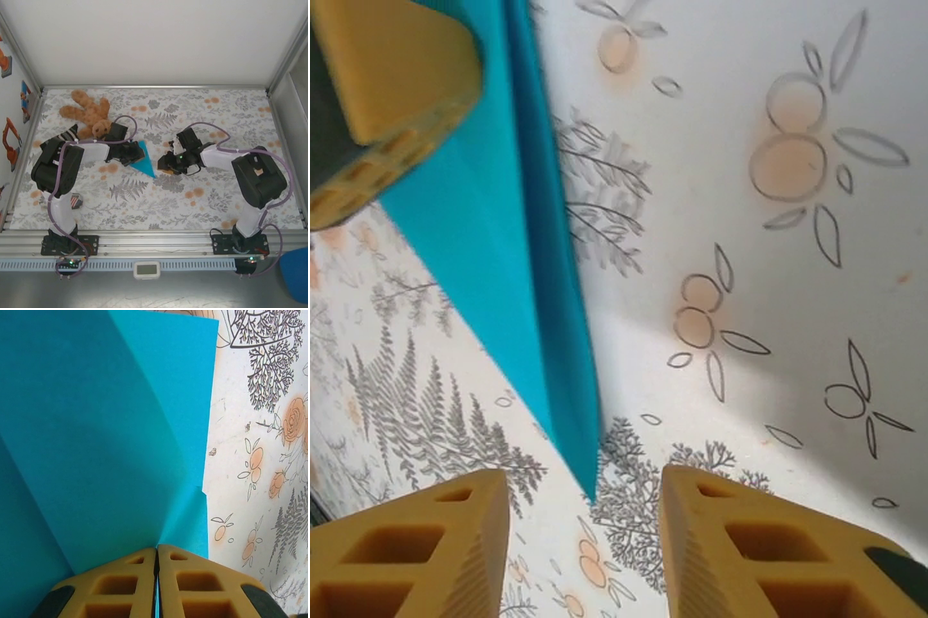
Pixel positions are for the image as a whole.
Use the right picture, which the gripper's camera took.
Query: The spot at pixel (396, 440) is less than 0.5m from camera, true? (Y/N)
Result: Y
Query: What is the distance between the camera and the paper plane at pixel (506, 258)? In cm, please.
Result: 13.7cm
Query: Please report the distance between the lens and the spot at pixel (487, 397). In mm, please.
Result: 173mm
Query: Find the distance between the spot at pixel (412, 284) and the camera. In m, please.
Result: 0.186m
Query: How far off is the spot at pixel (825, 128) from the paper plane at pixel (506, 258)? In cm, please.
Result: 8.5cm
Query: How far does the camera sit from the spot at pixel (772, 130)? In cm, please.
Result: 8.7cm
